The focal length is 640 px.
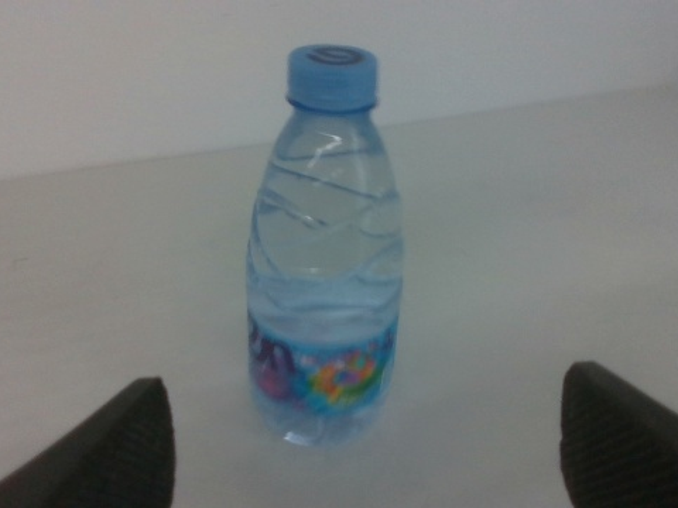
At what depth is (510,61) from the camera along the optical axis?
65.9 cm

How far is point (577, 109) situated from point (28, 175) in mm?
580

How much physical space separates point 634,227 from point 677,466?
46.3 centimetres

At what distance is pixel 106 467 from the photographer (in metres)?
0.091

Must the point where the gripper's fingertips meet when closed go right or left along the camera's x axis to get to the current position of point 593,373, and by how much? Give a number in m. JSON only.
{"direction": "right", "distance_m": 0.038}

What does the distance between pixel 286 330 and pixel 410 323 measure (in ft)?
0.453

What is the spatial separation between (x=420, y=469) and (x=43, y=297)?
0.246 m

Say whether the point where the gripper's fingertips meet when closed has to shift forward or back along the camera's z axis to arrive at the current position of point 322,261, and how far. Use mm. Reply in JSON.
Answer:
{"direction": "forward", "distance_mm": 122}

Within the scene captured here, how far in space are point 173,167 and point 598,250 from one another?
34.9 cm

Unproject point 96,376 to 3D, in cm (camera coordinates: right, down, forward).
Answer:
(-12.2, 6.2, 32.6)

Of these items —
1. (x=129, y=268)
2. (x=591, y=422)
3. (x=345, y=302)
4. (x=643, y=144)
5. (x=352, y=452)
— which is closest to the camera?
(x=591, y=422)

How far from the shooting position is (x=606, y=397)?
10.1 cm

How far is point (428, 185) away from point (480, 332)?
20.0 cm

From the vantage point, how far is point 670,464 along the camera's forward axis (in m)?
0.083

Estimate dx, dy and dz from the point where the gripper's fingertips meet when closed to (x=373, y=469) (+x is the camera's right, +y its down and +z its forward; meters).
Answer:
(0.009, 0.063, 0.162)

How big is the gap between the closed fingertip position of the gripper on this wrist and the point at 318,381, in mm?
155

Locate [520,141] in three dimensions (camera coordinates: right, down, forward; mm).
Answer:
(184, -114, 647)

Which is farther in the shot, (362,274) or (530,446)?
(530,446)

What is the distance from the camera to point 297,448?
0.952 feet

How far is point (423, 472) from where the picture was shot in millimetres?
281

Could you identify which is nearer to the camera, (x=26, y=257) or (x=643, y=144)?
(x=26, y=257)

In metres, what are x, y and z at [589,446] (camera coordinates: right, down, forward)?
(0.042, 0.032, 0.106)

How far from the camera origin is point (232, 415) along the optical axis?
0.305 metres

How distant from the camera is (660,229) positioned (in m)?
0.500

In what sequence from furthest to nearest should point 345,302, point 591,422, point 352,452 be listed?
point 352,452 > point 345,302 > point 591,422

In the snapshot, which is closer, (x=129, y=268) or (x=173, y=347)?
(x=173, y=347)

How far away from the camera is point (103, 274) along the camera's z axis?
41.1 centimetres
